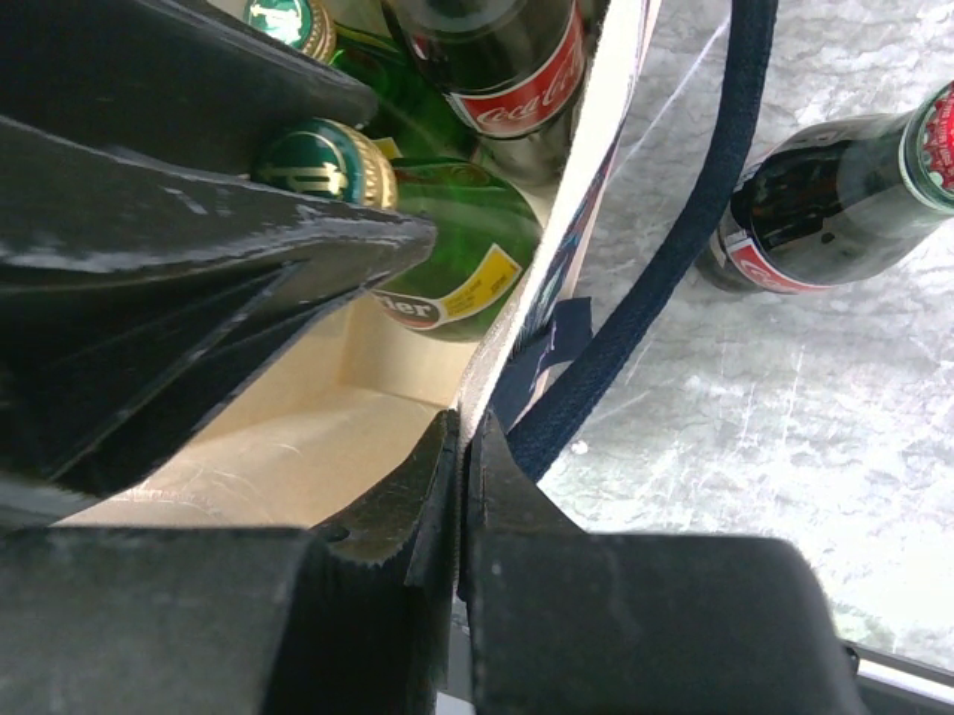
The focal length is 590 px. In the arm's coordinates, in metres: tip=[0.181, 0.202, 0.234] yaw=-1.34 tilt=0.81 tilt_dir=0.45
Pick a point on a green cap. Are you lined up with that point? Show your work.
Green cap: pixel (322, 160)
Where the gripper would land, going straight down: (565, 353)
Offset right in the picture ≈ -0.017 m
Offset up in the picture ≈ 0.058 m
Picture right, in the arm's axes = (cos(yaw), sin(yaw)) = (cos(-1.34), sin(-1.34)) = (0.229, -0.973)
Picture up, in the arm's axes = (-sin(yaw), cos(yaw)) = (0.973, 0.229)
Move = offset right × picture right + offset up × picture up = -0.017 × (0.229, -0.973) + 0.058 × (0.973, 0.229) = (0.053, 0.030) m
New position = tip + move = (0.181, 0.202) + (0.053, 0.030) = (0.234, 0.232) m
Length of the move = √(0.053² + 0.030²) = 0.061 m
Lined up (within 0.02 m)? 0.061 ≥ 0.02, so no
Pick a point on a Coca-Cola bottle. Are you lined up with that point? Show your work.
Coca-Cola bottle: pixel (853, 192)
Where the gripper would land, going straight down: (565, 353)
Offset right in the picture ≈ 0.096 m
Offset up in the picture ≈ 0.060 m
Picture right, in the arm's axes = (cos(yaw), sin(yaw)) = (cos(-1.34), sin(-1.34)) = (0.229, -0.973)
Picture up, in the arm's axes = (-sin(yaw), cos(yaw)) = (0.973, 0.229)
Move = offset right × picture right + offset up × picture up = 0.096 × (0.229, -0.973) + 0.060 × (0.973, 0.229) = (0.080, -0.080) m
New position = tip + move = (0.181, 0.202) + (0.080, -0.080) = (0.261, 0.122) m
Length of the move = √(0.080² + (-0.080)²) = 0.113 m
Lined up (within 0.02 m)? 0.113 ≥ 0.02, so no
